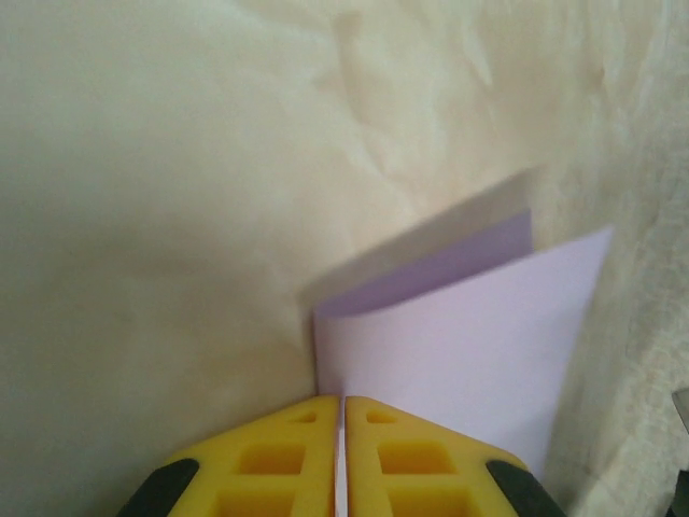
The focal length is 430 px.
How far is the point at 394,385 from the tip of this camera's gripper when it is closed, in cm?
2.0

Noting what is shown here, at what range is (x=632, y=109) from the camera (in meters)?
0.198

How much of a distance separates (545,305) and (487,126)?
7.7 centimetres

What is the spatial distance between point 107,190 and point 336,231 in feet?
0.146

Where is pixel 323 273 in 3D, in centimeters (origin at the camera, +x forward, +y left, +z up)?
(9.0, 0.3, -0.2)

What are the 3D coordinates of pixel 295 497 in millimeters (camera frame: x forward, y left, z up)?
(56, 6, -31)

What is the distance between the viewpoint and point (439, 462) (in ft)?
0.226

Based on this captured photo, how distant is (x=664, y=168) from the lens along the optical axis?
245 mm

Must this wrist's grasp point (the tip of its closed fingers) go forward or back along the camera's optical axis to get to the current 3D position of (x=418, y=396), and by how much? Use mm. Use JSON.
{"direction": "forward", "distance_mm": 21}

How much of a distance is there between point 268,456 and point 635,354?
0.865ft

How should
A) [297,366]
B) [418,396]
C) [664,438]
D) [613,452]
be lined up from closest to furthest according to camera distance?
[297,366]
[418,396]
[613,452]
[664,438]

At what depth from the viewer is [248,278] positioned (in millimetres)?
78

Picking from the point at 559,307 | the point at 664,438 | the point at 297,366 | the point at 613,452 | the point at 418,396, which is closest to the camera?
the point at 297,366

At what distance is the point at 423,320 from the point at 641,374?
0.776 ft

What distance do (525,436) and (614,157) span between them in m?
0.129

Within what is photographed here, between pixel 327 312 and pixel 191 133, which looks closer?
pixel 191 133

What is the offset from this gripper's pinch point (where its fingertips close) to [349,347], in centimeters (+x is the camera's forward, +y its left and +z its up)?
(0.3, -0.2, 1.5)

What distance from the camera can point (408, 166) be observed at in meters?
0.103

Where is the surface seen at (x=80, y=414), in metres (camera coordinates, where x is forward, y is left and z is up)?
(0.063, 0.039, -0.023)

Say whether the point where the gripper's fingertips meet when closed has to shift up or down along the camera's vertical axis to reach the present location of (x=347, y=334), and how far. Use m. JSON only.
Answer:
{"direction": "up", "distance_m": 0.018}

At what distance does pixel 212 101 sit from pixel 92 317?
39 mm

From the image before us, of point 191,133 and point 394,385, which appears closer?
point 191,133

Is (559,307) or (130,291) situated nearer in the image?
(130,291)

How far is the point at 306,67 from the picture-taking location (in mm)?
81

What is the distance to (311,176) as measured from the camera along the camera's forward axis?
0.278 feet

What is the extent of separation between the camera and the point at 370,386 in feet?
0.336

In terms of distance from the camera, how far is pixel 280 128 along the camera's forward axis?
7.9cm
